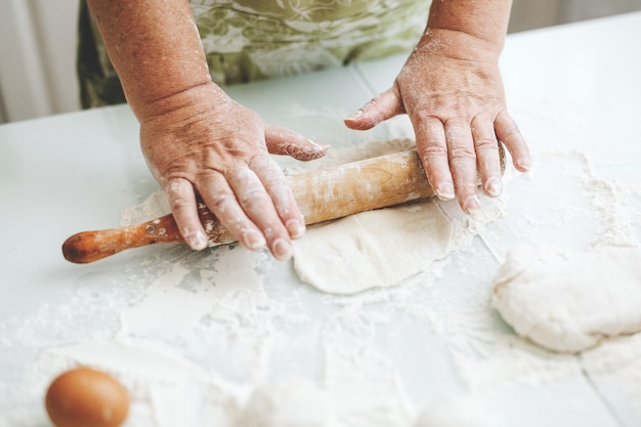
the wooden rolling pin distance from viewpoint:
78.9 centimetres
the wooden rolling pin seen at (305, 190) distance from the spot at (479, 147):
14.9 centimetres
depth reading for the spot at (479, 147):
81.4 centimetres
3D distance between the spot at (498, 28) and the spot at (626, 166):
16.8 centimetres
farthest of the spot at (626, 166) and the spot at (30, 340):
the spot at (626, 166)
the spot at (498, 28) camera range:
89.7 centimetres
